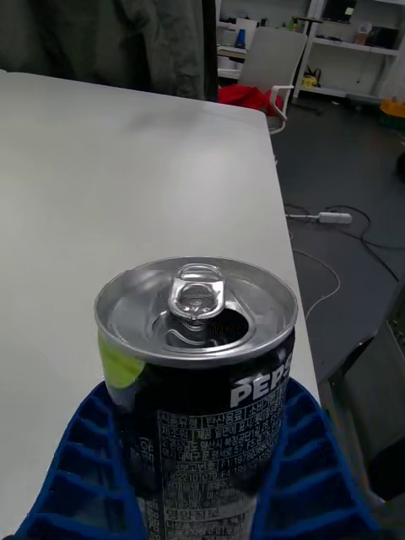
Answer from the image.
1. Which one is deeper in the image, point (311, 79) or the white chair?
Point (311, 79).
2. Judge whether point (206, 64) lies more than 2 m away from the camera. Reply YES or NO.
NO.
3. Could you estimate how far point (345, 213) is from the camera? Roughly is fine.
Approx. 2.2 m.
